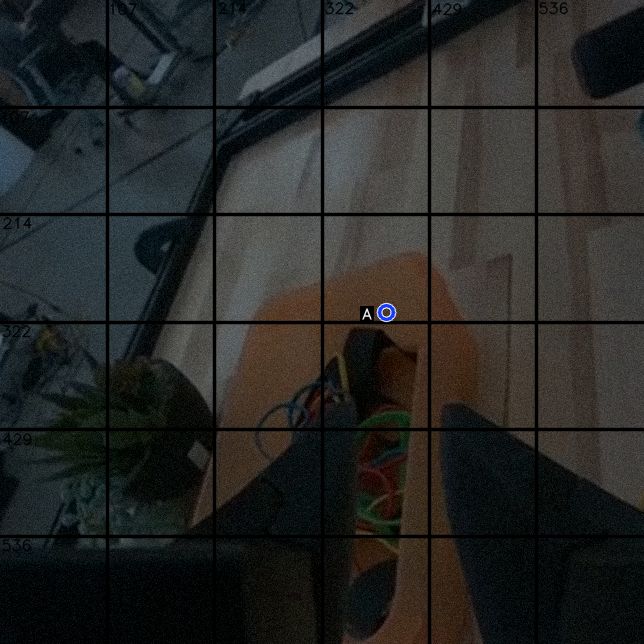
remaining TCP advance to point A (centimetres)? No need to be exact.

22 centimeters

